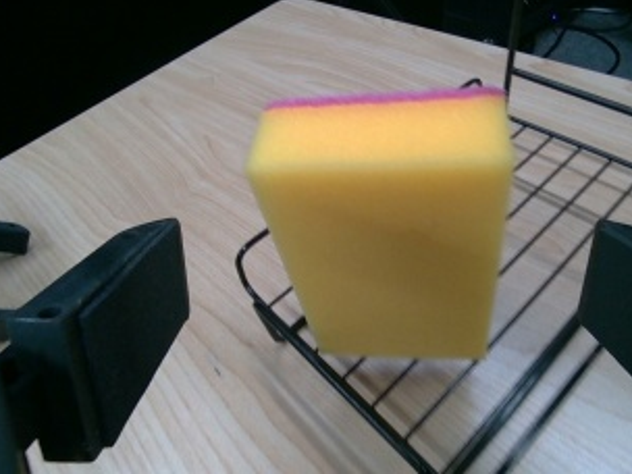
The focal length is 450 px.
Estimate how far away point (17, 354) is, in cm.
6.0
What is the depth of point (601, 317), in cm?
8.9
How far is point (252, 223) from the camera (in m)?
0.31
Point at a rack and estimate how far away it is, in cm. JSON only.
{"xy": [452, 427], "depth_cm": 20.2}
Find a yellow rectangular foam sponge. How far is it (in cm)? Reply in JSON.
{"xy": [379, 169], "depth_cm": 11.4}
